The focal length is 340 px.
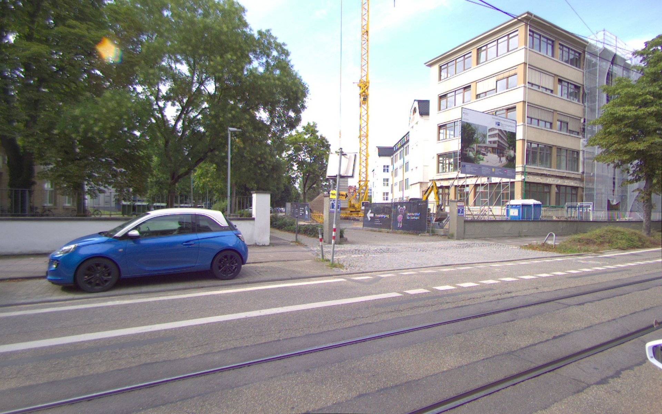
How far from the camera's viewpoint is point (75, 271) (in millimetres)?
5989

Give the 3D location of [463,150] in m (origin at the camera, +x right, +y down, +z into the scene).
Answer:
(7.17, -3.15, 18.77)

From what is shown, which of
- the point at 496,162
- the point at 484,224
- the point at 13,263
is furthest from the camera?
the point at 496,162

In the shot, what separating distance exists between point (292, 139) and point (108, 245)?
117 feet

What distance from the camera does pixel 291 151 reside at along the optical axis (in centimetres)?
4471

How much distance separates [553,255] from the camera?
39.8 ft

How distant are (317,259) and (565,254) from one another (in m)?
9.53

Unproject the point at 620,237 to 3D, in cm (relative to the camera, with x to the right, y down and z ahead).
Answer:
(1418, 133, 1680)

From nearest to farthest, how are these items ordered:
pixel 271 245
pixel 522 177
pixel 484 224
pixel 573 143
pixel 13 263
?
pixel 13 263 < pixel 271 245 < pixel 484 224 < pixel 522 177 < pixel 573 143

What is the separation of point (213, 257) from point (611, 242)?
18429mm

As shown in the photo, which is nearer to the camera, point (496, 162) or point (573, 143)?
point (496, 162)

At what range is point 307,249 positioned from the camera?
37.8 ft

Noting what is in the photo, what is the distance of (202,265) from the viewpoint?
7067 millimetres

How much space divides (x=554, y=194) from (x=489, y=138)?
30.8m

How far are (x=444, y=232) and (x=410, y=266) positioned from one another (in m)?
10.7

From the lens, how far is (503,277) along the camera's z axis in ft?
25.3

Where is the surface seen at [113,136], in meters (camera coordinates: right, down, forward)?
(-10.37, -3.30, 16.01)

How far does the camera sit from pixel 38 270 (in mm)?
7240

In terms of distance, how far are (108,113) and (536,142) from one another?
39.3m

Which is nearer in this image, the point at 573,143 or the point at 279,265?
the point at 279,265

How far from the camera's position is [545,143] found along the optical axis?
38.1 meters

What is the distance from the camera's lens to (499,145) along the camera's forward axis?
20335 millimetres

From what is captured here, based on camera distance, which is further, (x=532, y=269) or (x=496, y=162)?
(x=496, y=162)
